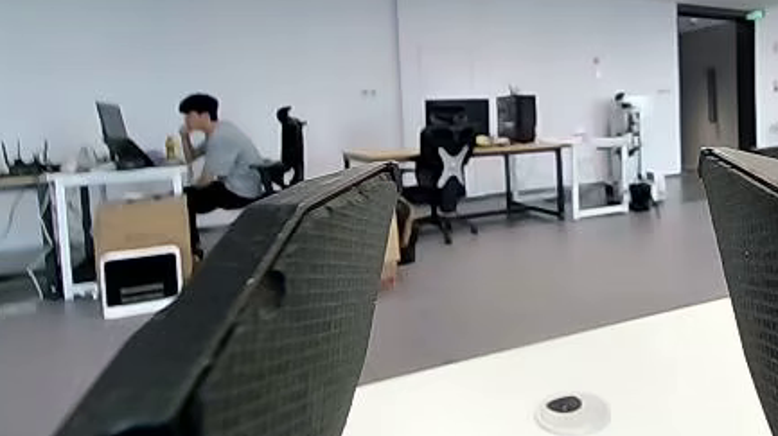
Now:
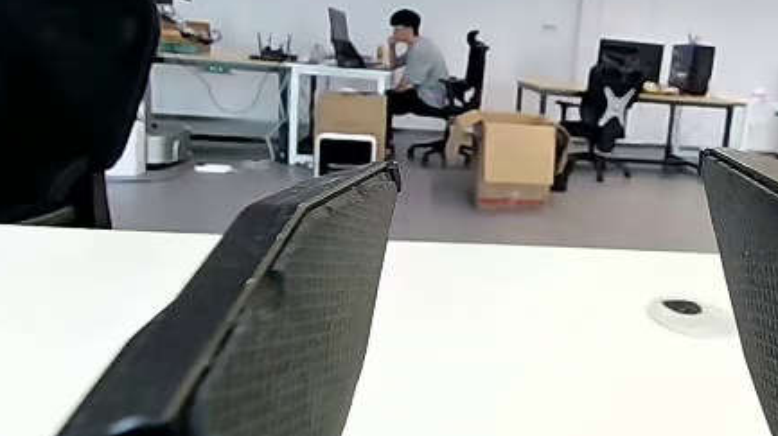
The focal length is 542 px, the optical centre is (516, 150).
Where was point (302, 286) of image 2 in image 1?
on the gripper
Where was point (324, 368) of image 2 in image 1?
on the gripper
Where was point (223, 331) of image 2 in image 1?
on the gripper
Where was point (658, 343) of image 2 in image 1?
out of view
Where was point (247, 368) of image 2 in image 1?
on the gripper
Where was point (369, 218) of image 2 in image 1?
on the gripper
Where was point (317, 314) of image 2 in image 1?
on the gripper
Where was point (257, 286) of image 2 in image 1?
on the gripper
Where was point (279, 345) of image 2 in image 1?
on the gripper
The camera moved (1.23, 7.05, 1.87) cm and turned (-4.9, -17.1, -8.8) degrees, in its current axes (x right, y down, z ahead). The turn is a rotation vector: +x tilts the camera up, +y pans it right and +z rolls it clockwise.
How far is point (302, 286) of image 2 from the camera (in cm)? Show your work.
Match in image 1: it moves with the camera, so can't triangulate
Estimated depth: about 6.6 cm
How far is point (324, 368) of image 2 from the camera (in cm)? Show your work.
Match in image 1: it moves with the camera, so can't triangulate
Estimated depth: about 7.2 cm
